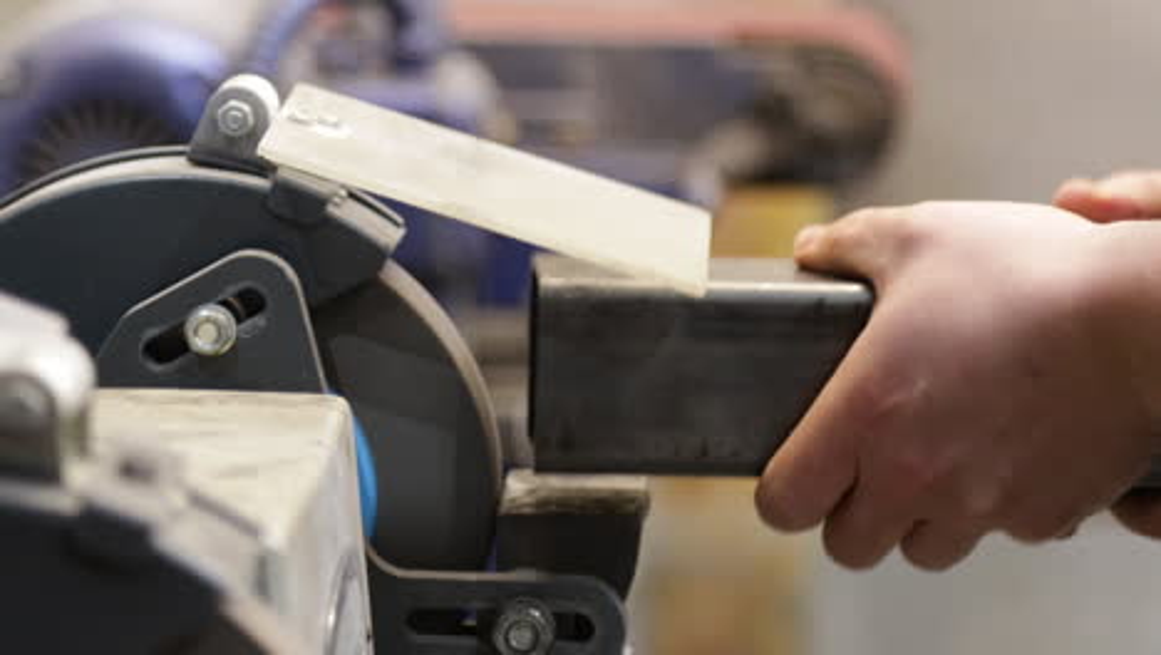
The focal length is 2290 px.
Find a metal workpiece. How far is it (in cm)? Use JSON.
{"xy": [680, 365], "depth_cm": 64.7}
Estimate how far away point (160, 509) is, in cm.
48.5
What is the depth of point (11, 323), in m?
0.490
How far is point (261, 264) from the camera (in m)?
0.627
